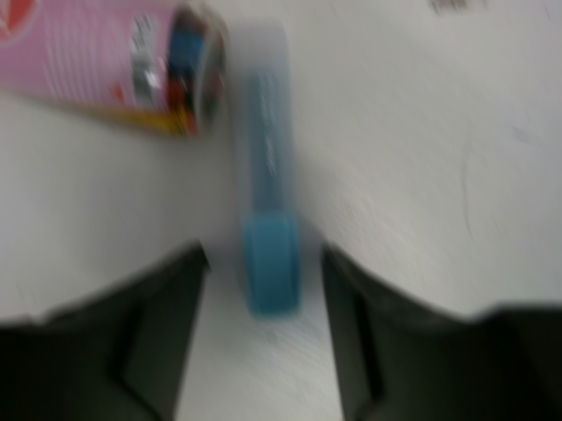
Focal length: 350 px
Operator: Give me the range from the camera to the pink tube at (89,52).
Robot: 3.9 inches
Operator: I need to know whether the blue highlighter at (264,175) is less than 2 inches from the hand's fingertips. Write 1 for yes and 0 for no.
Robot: 1
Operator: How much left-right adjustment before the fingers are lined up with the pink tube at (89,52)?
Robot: Left: 1.9 inches
